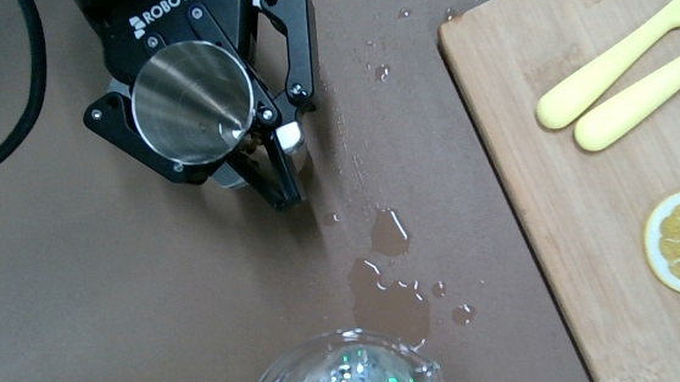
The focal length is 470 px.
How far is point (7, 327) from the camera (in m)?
0.33
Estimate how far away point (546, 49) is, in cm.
27.9
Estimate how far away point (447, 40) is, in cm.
28.7
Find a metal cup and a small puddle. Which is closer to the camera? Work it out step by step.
Metal cup: at (193, 97), depth ≈ 19.0 cm
Small puddle: at (390, 295), depth ≈ 29.9 cm
Compare the depths: 19.0 < 29.9
Answer: metal cup
